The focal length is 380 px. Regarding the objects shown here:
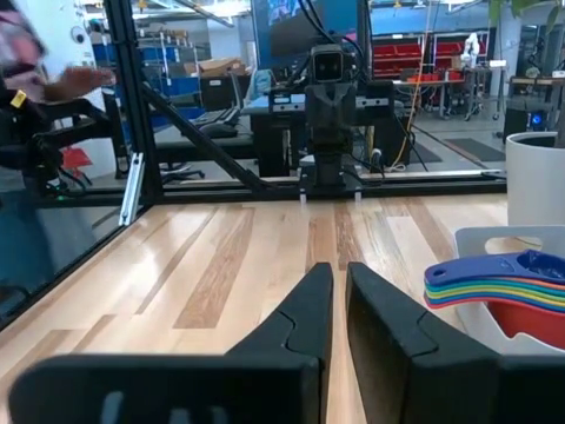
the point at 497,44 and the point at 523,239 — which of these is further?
the point at 497,44

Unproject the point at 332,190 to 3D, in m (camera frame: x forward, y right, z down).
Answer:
(0.744, 0.098, -0.042)

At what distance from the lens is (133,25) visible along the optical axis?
69.3 centimetres

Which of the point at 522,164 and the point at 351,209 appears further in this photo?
the point at 351,209

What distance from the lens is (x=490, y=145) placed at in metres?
3.15

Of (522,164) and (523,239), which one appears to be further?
(522,164)

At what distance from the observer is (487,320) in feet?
0.96

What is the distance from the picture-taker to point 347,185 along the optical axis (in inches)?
29.54

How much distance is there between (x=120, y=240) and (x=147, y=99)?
27.5cm

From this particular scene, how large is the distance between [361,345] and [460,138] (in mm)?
3843

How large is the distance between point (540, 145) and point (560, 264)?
12.26 inches

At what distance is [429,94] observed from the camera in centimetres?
414.5

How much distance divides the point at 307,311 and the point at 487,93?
456.4 centimetres

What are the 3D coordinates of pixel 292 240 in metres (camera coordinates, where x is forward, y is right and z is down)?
(0.581, 0.016, 0.044)

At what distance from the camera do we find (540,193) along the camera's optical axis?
1.599 feet

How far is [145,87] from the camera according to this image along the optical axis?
28.57 inches

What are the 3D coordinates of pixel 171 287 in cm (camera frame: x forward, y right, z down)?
(47.6, -13.4, 9.2)

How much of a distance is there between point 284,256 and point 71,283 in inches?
10.90

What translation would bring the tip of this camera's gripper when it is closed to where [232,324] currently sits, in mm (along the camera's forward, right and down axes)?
(284, -67, 94)

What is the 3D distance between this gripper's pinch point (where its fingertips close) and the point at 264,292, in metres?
0.35

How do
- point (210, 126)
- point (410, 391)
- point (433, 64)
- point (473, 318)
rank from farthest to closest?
point (433, 64) → point (210, 126) → point (473, 318) → point (410, 391)

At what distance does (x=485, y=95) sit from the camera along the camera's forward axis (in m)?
3.92

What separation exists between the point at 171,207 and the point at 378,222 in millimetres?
413

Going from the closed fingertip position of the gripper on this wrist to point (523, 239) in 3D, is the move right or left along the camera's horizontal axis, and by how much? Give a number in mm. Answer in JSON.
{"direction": "right", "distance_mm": 237}

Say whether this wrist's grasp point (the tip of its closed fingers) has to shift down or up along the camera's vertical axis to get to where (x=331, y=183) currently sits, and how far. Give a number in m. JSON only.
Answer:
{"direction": "up", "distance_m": 0.075}

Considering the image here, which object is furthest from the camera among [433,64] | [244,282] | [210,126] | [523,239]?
[433,64]

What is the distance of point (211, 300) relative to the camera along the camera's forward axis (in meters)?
0.44
